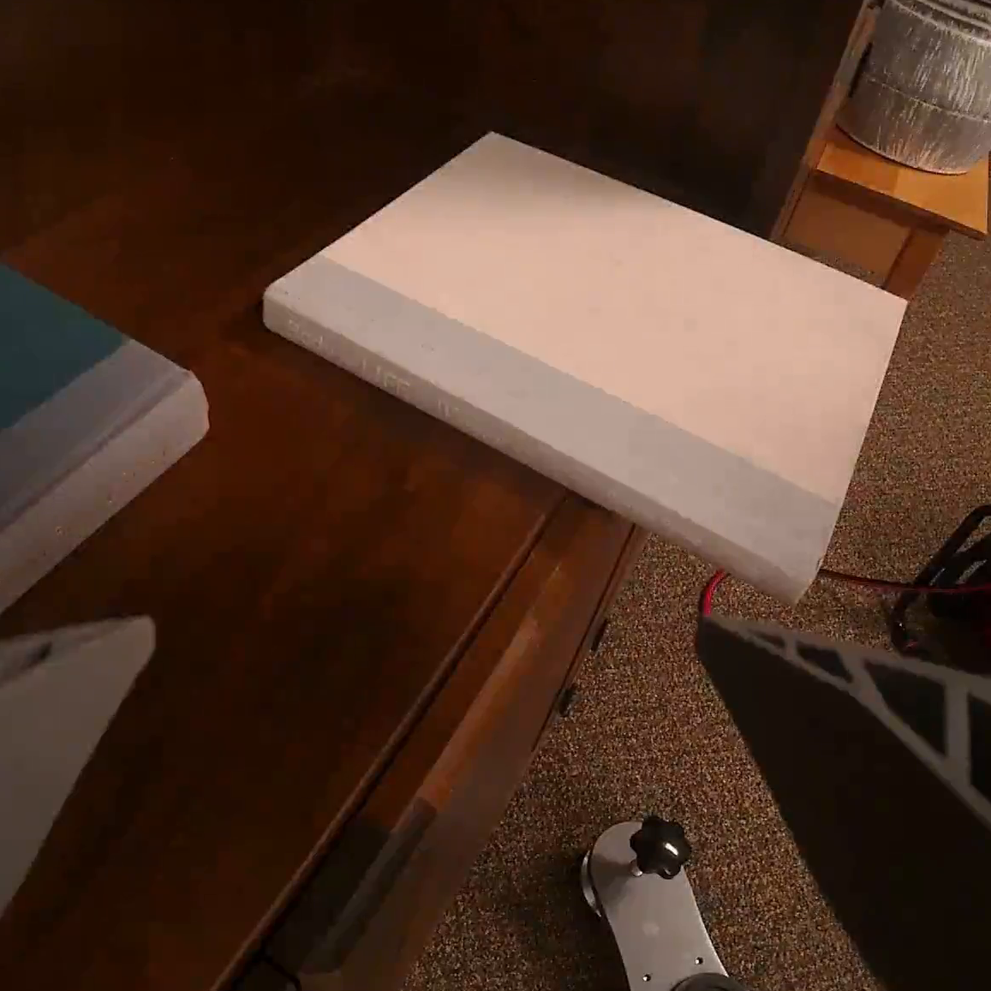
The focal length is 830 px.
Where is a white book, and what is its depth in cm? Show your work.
Position in the image: (655, 356)
Opposite edges: (364, 222), (858, 455)
Span in the image = √((858 - 364)² + (455 - 222)²) = 546 px
True span ≈ 23.5 cm
Depth = focal length × true span / span in the image = 830 × 23.5 / 546 = 35.7 cm
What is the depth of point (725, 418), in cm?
32.0
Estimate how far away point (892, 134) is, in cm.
119.3
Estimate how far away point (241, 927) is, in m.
0.20
